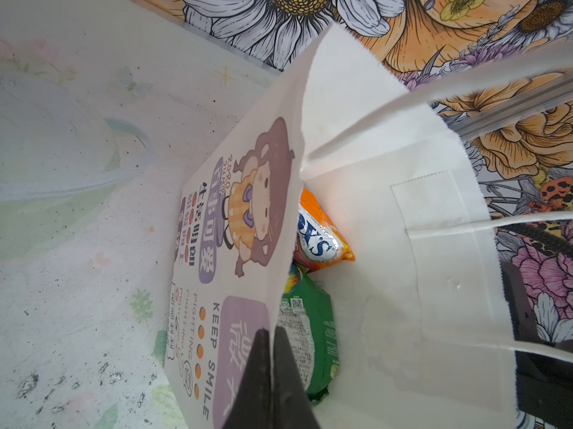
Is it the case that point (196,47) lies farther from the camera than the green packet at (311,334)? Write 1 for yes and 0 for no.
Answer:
1
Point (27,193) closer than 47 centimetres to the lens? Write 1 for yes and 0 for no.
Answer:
1
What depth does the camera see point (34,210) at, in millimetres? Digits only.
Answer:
235
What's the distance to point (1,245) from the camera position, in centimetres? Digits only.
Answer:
21.7
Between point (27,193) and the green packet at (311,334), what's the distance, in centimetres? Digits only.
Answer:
31.4
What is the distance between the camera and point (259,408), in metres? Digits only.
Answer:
0.062
